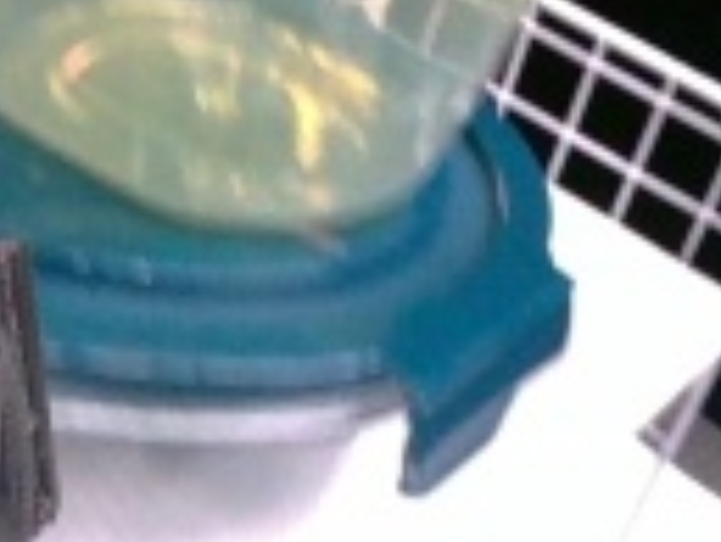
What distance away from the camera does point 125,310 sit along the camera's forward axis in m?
0.168

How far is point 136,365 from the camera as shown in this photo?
6.34 inches

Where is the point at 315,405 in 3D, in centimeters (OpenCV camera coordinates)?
(-0.5, 1.8, 16.7)

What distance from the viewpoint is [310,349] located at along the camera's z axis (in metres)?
0.170

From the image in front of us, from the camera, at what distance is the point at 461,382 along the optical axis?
179 mm

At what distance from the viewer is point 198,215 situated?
18.5 centimetres

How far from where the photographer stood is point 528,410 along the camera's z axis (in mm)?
287

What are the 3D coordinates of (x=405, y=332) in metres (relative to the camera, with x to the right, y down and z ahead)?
(0.007, 0.009, 0.179)

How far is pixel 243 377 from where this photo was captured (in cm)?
16.4

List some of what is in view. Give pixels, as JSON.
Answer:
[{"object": "dark blue clip-on lid", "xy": [58, 276]}]

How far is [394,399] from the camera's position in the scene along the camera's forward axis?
6.83 inches
